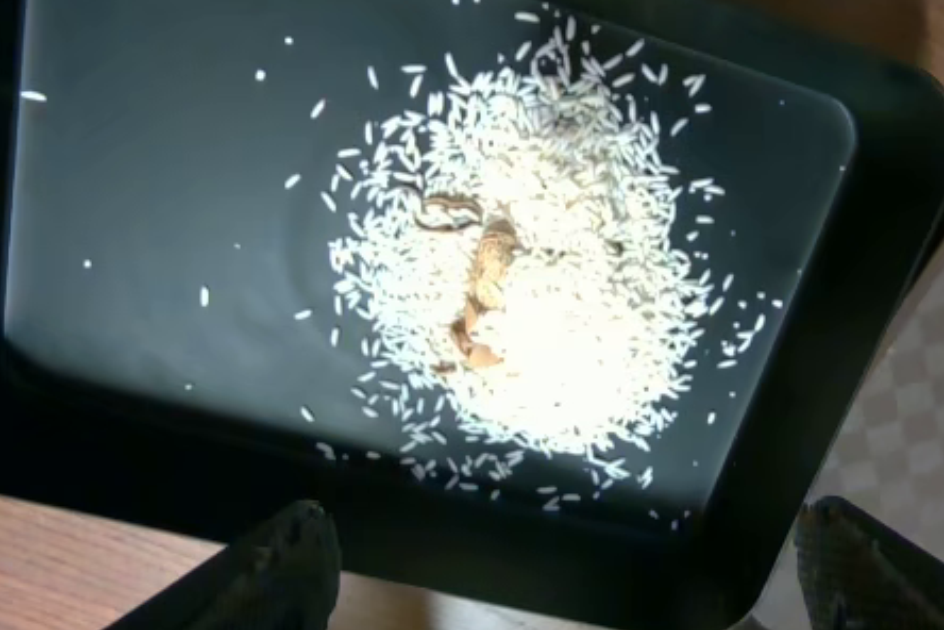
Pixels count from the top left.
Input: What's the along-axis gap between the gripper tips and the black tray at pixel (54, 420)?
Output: Looks like 11.4 cm.
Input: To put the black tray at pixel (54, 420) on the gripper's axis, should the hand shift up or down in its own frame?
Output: It's down in the gripper's frame.
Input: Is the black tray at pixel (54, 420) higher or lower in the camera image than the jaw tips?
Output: In the camera image, the black tray at pixel (54, 420) appears higher than the jaw tips.
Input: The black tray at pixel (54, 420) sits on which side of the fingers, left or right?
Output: Looks like left.
